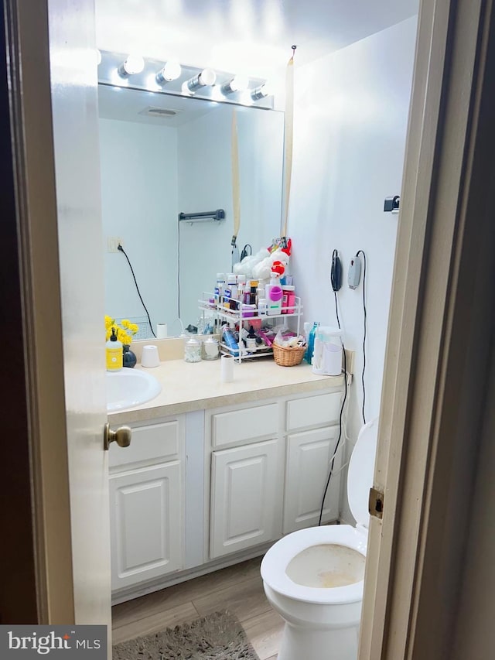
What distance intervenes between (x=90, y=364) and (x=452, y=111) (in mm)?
729

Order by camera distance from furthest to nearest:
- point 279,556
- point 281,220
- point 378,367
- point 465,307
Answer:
point 281,220 > point 378,367 > point 279,556 > point 465,307

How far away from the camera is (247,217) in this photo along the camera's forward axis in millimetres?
2475

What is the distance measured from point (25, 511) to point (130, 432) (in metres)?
0.54

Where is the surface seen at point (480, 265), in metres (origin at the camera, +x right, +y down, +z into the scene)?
(0.37, -0.10, 0.77)

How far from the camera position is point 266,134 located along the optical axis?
243 cm

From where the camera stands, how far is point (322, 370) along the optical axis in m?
2.17

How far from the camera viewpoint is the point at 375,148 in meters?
1.97

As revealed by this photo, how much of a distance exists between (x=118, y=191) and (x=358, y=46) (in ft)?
3.82

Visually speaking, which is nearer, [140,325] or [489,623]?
[489,623]

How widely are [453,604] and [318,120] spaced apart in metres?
2.01

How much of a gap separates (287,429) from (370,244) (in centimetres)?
86

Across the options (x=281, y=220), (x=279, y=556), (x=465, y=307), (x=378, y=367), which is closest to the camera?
(x=465, y=307)

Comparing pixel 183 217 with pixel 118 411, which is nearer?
pixel 118 411

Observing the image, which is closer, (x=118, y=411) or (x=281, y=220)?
(x=118, y=411)

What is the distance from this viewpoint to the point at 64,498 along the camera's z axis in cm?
66

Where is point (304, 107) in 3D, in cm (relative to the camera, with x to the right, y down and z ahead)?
(27, -107, 234)

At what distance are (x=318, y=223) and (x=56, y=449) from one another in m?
1.90

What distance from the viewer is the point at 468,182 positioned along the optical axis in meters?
0.73

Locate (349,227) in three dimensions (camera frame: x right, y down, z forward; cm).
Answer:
(45, -45, 213)

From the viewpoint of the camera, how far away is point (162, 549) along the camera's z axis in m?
1.89

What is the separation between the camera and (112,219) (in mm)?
2111

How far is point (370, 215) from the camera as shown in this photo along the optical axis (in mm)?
2023
